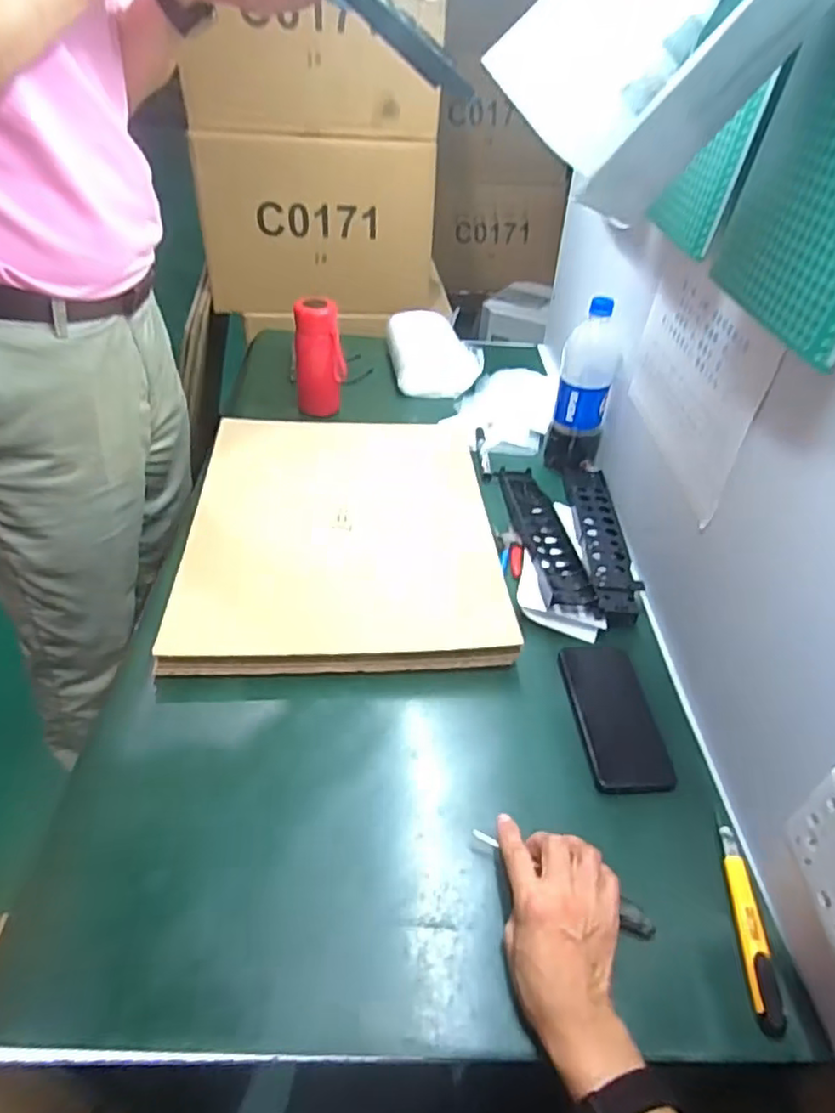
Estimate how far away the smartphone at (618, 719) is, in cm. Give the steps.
Edges: (593, 645), (640, 793)
Actual size across the view ≈ 16.3 cm
Size in pixels = √((640 − 593)² + (793 − 645)²) = 155 px
Focal length ≈ 640 px
Depth = focal length × actual size / size in pixels = 640 × 16.3 / 155 = 67.3 cm
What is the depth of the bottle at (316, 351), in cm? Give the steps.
Edges: (317, 298), (323, 418)
Actual size across the view ≈ 19.5 cm
Size in pixels = √((323 − 317)² + (418 − 298)²) = 120 px
Depth = focal length × actual size / size in pixels = 640 × 19.5 / 120 = 104.0 cm
